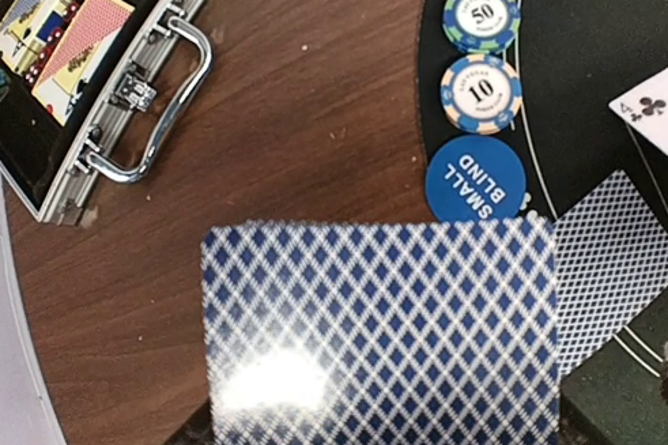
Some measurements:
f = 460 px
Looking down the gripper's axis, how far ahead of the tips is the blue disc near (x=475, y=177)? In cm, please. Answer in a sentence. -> Looking down the gripper's axis, the fingertips are behind the blue disc near (x=475, y=177) by 13.1 cm.
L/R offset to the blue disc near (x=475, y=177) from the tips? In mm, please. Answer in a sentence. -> To be in line with the blue disc near (x=475, y=177), the fingertips should slide 42 mm to the right.
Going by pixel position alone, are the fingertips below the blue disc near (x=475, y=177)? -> Yes.
